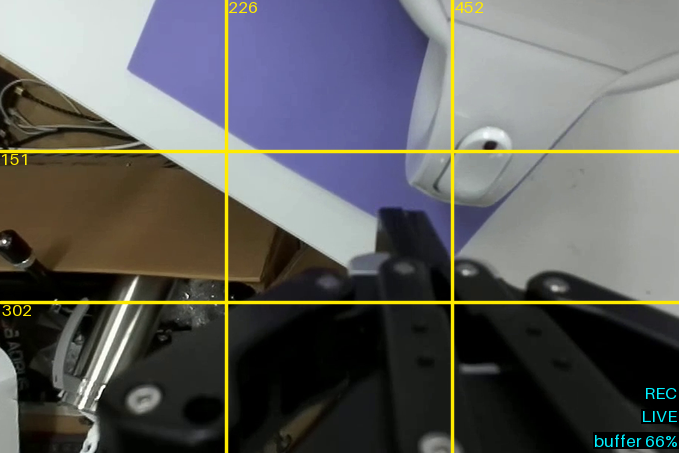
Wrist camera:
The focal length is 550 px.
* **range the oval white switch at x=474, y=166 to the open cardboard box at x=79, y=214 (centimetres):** 80.8
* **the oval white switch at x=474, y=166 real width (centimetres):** 1.6
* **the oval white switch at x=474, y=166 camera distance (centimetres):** 17.3
